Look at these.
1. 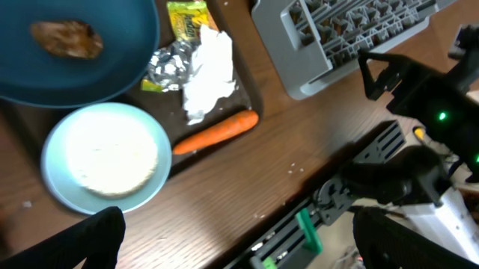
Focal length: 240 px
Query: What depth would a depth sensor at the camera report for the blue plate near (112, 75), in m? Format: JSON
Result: {"result_m": 0.296}
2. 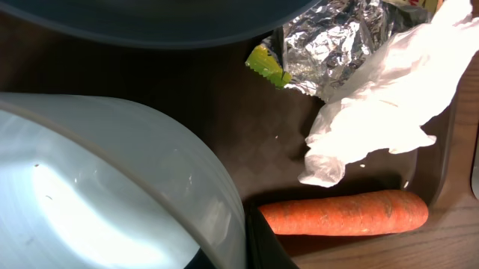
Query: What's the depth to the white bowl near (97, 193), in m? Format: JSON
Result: {"result_m": 0.119}
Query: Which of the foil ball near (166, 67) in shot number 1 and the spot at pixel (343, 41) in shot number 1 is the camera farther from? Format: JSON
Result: {"result": "spot at pixel (343, 41) in shot number 1"}
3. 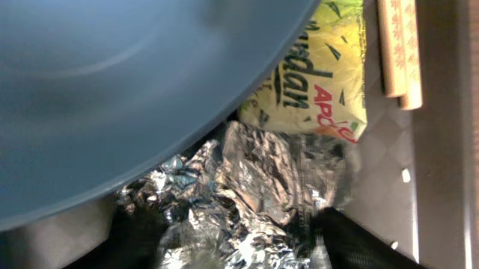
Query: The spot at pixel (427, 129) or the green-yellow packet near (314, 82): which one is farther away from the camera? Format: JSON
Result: {"result": "spot at pixel (427, 129)"}
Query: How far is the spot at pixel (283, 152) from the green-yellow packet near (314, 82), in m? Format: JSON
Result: {"result_m": 0.027}
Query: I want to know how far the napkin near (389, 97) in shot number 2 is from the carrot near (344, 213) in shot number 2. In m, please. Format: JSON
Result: {"result_m": 0.074}
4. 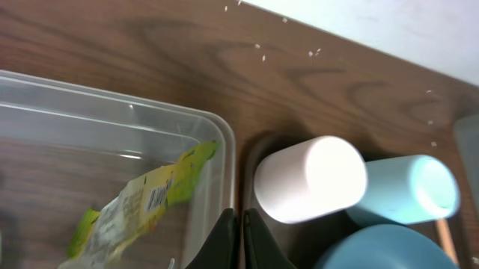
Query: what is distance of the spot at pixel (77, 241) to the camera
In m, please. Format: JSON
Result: {"result_m": 0.181}
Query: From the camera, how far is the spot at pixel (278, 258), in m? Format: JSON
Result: {"result_m": 0.058}
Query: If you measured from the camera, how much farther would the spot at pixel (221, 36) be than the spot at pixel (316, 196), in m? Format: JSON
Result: {"result_m": 0.133}
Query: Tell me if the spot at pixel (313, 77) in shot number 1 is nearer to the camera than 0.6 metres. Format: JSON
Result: {"result": true}
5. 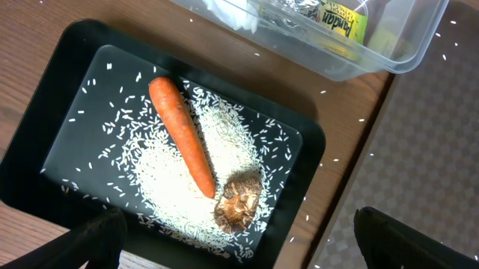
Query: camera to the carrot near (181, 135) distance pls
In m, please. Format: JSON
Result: {"result_m": 0.245}
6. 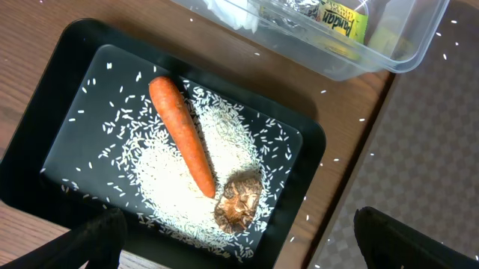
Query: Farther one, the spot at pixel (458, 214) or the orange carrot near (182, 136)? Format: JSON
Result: {"result": "spot at pixel (458, 214)"}
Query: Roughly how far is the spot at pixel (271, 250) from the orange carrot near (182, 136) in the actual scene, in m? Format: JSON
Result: {"result_m": 0.152}
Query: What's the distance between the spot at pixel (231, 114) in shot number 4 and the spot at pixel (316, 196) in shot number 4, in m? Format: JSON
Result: {"result_m": 0.136}
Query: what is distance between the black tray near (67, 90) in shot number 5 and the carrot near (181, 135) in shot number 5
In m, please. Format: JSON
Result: {"result_m": 0.126}
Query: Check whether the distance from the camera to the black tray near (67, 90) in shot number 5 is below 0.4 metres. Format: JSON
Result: {"result": true}
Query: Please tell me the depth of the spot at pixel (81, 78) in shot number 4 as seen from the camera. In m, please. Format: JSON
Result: {"result_m": 0.235}
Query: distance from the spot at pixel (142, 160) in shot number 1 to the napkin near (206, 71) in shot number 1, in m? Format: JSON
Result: {"result_m": 0.142}
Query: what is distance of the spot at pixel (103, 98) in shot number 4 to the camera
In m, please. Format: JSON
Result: {"result_m": 0.134}
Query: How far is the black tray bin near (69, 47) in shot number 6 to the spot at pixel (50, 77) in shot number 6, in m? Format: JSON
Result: {"result_m": 0.034}
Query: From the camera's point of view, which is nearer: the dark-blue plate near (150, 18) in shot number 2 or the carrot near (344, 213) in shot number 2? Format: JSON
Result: {"result": "dark-blue plate"}
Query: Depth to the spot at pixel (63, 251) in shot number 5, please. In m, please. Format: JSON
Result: {"result_m": 0.063}
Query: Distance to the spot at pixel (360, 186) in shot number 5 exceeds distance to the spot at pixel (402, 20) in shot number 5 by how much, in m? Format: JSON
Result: {"result_m": 0.060}
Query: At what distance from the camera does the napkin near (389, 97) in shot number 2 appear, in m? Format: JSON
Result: {"result_m": 0.133}
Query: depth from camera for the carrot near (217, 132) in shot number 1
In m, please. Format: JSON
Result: {"result_m": 0.337}
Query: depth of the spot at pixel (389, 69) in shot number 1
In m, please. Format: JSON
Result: {"result_m": 0.305}
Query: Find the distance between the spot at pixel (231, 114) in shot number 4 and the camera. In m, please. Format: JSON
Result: {"result_m": 0.277}
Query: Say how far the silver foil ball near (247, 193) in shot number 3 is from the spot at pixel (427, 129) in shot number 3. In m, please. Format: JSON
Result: {"result_m": 0.094}
